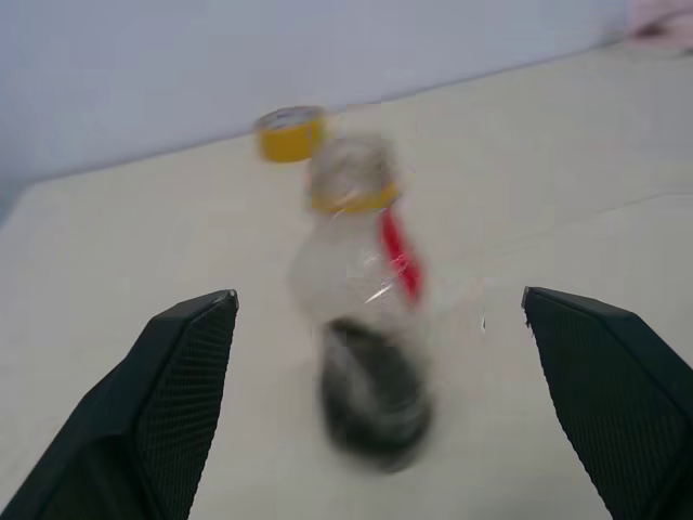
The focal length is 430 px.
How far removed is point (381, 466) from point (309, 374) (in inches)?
2.65

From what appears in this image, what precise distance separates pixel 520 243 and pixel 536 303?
0.246m

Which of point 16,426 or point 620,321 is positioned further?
point 16,426

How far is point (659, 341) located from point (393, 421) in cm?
15.6

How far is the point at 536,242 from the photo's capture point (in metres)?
0.323

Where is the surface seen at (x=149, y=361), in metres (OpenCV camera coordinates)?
(-0.030, 0.015, 0.066)

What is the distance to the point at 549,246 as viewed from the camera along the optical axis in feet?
1.042

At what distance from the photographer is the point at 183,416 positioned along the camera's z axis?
7.0cm

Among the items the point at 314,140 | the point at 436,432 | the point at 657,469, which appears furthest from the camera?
the point at 314,140

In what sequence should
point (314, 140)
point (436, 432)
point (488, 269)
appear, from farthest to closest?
point (314, 140) > point (488, 269) > point (436, 432)

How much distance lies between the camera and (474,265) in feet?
1.011

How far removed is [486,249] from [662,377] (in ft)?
0.880

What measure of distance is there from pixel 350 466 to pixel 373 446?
1.4 cm

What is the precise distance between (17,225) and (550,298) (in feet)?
1.949

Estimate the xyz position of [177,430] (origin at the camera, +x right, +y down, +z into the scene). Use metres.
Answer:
(-0.027, 0.027, 0.068)

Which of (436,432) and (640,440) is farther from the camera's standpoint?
(436,432)

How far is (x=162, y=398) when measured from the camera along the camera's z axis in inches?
2.51

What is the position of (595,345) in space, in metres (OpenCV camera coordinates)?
(0.044, 0.015, 0.075)

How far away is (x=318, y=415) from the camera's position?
229mm

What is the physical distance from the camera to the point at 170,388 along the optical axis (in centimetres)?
6.6

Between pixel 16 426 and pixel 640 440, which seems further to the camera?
pixel 16 426

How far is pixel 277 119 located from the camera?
20.99 inches

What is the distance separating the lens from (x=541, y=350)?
9.5 cm
